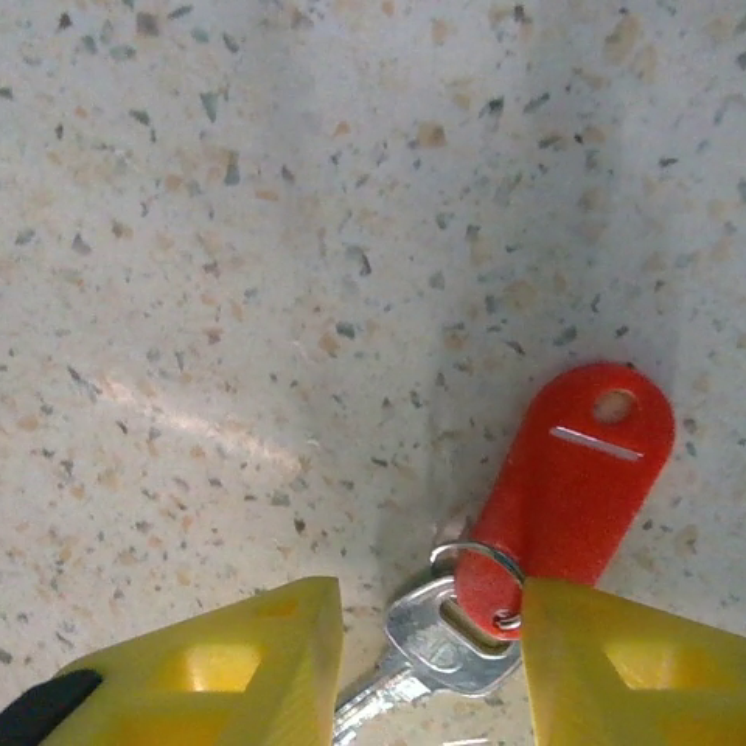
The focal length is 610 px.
### To fix the centring error on the red tag located at (582,467), should the camera be rotated left or right?
Right

### Does the left half of the photo contain less or more of the red tag located at (582,467) than the right half?
Less

### Cutting away the image from the bottom up, is the silver key located at (428,644) gone before the red tag located at (582,467)?
Yes

